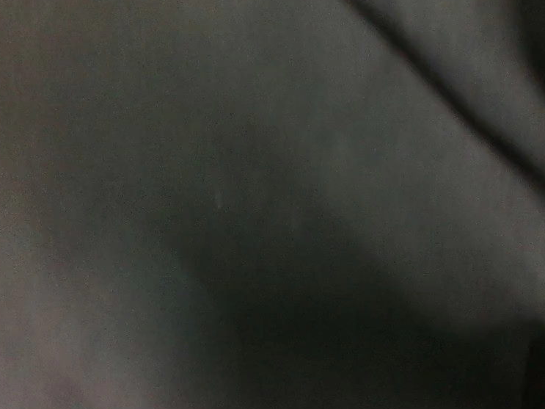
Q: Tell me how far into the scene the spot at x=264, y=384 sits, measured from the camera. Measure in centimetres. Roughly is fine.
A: 14 centimetres
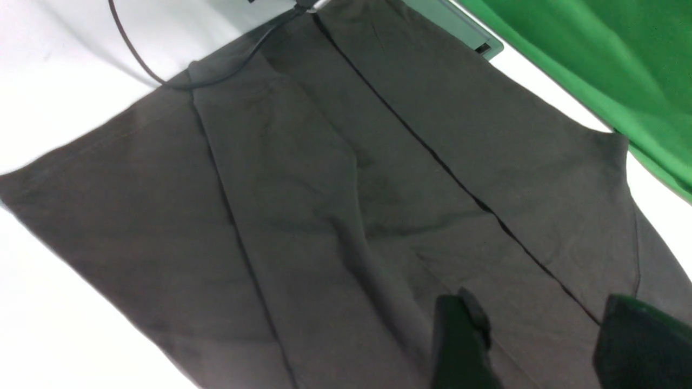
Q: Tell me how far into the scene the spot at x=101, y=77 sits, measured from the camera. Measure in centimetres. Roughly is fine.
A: 50 centimetres
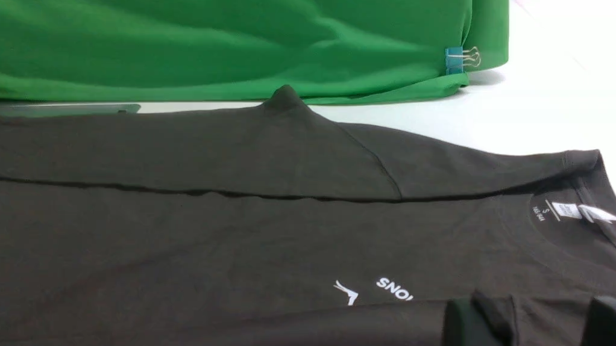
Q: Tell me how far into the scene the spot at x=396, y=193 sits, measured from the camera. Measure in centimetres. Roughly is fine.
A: 47 centimetres
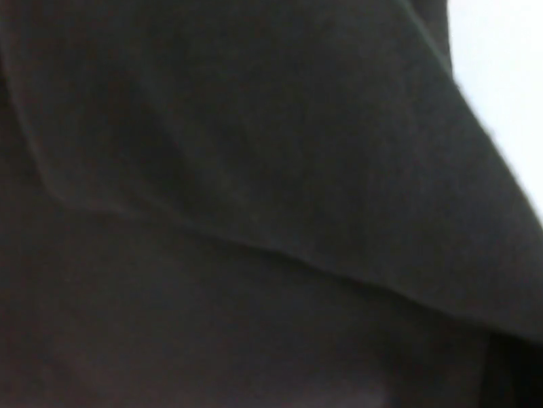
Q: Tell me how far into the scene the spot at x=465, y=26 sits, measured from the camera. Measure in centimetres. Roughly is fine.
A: 23 centimetres
